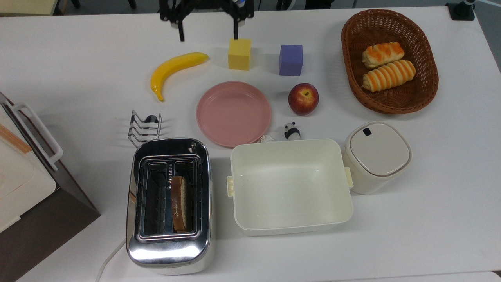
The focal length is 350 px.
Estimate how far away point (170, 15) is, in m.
0.561
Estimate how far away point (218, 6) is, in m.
0.545
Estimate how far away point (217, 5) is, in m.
0.543
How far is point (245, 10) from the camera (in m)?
0.563
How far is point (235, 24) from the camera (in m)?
0.584
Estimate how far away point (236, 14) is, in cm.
56.7
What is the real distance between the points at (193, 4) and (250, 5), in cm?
8.9
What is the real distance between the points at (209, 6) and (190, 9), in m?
0.031
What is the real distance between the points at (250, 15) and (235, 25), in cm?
3.1
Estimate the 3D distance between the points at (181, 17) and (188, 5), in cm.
2.8
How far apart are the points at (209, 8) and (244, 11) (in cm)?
5.8
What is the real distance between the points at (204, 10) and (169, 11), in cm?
5.9
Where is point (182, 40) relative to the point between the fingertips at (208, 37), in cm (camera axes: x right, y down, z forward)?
-4.3, 1.0, -1.4
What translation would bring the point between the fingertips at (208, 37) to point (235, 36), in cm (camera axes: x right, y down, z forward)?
4.7, 0.1, -0.9
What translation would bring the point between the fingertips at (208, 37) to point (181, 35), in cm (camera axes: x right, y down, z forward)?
-4.3, 0.4, -2.2
